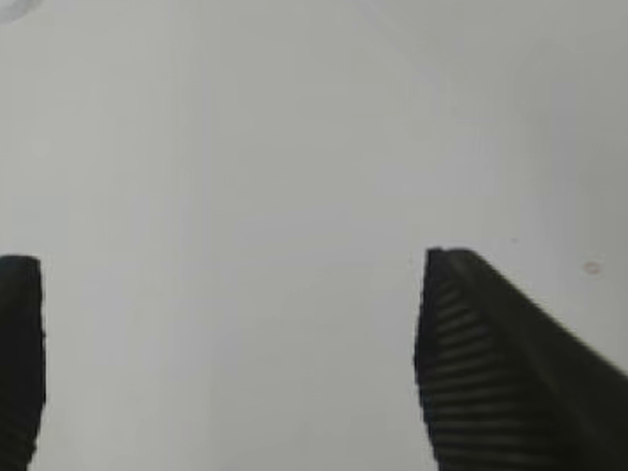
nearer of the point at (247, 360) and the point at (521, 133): The point at (247, 360).
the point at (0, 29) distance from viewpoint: 439 mm.
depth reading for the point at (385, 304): 373 mm.
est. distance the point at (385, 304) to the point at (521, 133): 120 mm.
